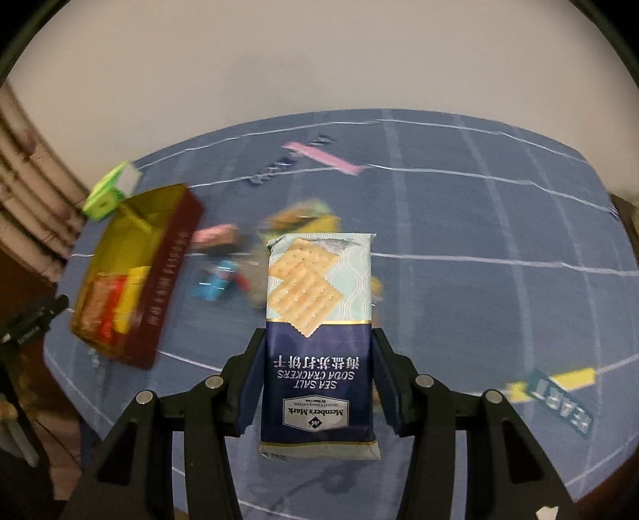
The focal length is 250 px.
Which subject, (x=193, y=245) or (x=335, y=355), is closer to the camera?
(x=335, y=355)

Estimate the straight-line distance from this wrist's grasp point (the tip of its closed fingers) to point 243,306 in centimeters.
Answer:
12.6

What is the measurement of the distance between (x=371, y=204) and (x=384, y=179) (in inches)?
1.77

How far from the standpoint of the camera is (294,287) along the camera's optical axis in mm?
118

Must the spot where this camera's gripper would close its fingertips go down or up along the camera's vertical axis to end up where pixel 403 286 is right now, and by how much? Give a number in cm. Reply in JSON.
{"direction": "up", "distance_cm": 2.4}

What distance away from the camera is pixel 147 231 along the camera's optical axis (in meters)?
0.32

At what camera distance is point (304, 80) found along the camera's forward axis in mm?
327

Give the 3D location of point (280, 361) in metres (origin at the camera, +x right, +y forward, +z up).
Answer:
(-0.017, 0.104, -0.040)

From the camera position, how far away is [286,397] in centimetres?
9.8

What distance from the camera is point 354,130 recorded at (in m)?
0.33

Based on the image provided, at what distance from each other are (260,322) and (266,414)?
0.13m

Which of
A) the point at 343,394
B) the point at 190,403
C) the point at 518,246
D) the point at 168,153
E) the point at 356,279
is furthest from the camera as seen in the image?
the point at 168,153

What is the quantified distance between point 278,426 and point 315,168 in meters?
0.29

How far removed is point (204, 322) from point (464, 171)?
357 millimetres

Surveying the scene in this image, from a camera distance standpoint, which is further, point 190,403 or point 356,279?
point 356,279

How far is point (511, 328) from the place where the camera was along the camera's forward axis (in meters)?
0.17

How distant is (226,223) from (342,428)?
26.6 centimetres

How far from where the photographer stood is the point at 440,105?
0.32 metres

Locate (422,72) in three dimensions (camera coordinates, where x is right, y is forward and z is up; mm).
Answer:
(169, 274, 322)

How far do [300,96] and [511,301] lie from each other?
0.44 m

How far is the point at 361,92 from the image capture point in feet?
1.09

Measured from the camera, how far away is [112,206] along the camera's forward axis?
15.07 inches

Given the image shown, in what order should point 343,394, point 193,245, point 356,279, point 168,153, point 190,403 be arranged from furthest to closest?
point 168,153
point 193,245
point 356,279
point 343,394
point 190,403

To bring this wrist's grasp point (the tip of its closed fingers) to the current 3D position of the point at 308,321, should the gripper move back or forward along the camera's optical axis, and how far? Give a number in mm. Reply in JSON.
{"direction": "back", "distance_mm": 19}

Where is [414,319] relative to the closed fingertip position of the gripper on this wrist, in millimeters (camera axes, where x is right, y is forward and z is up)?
(80, 65, -3)

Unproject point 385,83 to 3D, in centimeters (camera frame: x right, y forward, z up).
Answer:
(11.2, 30.9, 31.2)

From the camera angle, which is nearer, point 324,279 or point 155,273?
point 324,279
